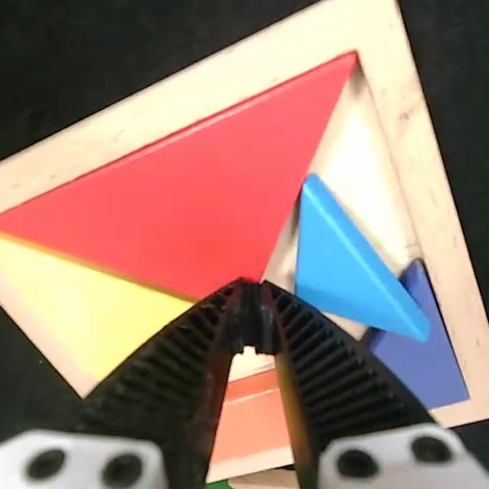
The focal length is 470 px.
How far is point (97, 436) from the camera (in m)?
0.080
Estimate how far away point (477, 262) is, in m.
0.144
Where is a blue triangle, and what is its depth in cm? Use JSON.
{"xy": [345, 280], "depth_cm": 13.1}
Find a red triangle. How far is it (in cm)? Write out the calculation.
Pixel: (184, 216)
Opposite edges: (170, 135), (236, 277)
Span in pixels = sqrt((236 - 170)^2 + (277 - 135)^2) = 157 px
Physical span: about 4.5 cm
Distance from the camera = focal length * physical span / span in pixels = 470 * 4.5 / 157 = 13.5 cm
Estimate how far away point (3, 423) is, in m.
0.178
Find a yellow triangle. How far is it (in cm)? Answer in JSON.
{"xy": [103, 315], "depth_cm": 14.6}
